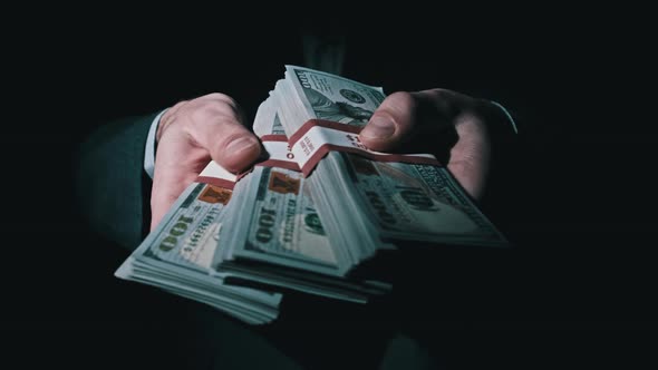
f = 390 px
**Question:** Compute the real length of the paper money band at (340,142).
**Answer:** 9.2 centimetres

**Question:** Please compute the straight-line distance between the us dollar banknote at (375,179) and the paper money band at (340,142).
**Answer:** 3.4 centimetres

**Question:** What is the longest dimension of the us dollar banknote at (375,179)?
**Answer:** 15.3 centimetres

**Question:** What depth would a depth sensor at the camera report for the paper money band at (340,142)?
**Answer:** 23.5 centimetres

